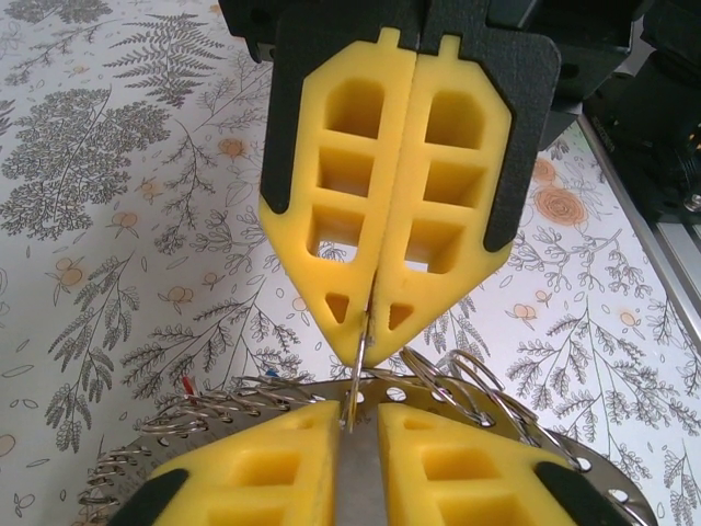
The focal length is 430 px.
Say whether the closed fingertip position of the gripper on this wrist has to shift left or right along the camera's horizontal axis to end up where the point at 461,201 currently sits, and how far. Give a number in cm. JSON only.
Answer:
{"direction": "right", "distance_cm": 2.0}

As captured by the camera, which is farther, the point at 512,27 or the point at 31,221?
the point at 31,221

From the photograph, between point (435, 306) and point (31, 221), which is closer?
point (435, 306)

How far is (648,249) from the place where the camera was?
30.3 cm

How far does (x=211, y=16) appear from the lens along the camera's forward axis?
16.94 inches

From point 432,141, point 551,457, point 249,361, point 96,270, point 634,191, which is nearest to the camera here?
point 551,457

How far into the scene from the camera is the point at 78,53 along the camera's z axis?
0.368 meters

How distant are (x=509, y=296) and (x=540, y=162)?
0.143m

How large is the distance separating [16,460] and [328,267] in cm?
19.3

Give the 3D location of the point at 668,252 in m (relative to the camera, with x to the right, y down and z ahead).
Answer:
(0.226, -0.008, 0.303)

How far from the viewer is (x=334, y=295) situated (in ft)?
0.280

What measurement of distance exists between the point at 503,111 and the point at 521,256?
0.225m

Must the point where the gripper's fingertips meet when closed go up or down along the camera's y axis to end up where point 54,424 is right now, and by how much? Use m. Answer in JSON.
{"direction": "down", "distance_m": 0.040}

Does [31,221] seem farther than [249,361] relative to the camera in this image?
Yes

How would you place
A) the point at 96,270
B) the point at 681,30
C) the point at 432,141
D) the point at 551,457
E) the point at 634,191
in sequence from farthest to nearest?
the point at 634,191
the point at 681,30
the point at 96,270
the point at 432,141
the point at 551,457

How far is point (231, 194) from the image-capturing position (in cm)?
29.0

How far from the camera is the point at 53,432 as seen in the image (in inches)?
7.57

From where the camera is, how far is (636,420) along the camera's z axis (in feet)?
0.741

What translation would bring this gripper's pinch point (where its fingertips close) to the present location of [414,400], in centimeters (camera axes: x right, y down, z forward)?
(1.3, -0.2, 0.8)

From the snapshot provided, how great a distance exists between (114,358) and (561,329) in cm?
24.9

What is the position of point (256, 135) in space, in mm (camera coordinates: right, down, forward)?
(-75, -99, 329)

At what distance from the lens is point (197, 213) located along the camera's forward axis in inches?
10.91

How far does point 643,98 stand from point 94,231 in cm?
41.6

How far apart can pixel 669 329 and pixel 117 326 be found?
32.5cm

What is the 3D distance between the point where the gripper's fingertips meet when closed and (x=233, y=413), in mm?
36

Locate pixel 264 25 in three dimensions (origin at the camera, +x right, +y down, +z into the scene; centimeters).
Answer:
(-2.4, -6.2, 11.1)

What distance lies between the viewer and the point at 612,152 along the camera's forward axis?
0.360 meters
